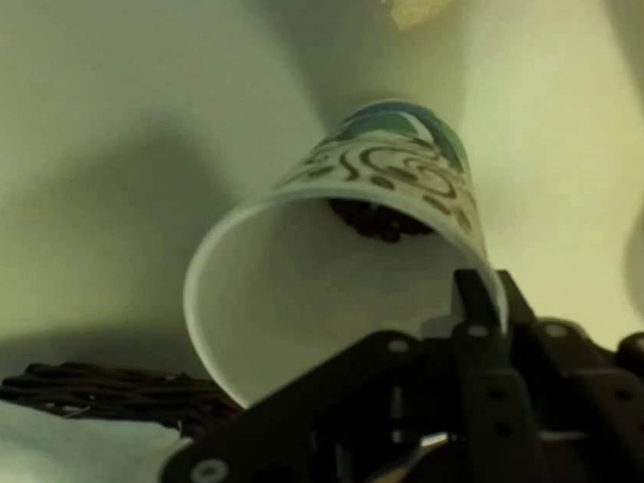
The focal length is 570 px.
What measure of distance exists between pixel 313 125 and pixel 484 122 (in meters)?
0.078

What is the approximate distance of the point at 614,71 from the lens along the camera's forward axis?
0.241 meters

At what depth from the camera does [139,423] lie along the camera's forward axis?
0.735 feet

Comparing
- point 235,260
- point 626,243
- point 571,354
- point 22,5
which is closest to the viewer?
point 571,354

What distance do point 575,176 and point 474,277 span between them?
5.49 inches

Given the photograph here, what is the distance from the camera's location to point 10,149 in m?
0.262

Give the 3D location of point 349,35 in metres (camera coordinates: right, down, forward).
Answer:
(0.012, -0.086, 0.238)

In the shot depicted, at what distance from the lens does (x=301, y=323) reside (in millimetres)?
185

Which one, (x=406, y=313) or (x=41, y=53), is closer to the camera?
(x=406, y=313)

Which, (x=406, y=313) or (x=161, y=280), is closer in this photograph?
(x=406, y=313)

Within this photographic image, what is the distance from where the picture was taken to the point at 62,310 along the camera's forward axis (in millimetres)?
300

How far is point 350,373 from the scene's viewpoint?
4.32 inches

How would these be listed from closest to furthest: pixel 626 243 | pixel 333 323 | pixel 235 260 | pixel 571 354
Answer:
pixel 571 354
pixel 235 260
pixel 333 323
pixel 626 243

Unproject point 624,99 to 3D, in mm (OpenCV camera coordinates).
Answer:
(138, -65, 247)

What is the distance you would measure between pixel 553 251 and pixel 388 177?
0.176 meters

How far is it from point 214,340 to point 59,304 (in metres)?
0.179

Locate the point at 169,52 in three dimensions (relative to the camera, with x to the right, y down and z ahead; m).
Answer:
(-0.062, -0.078, 0.242)

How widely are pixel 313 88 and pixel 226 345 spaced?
13.3cm

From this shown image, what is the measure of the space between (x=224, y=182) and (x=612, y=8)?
7.31 inches

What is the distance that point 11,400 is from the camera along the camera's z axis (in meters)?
0.245

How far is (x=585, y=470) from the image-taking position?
8.5 cm

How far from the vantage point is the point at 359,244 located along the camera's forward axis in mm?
234
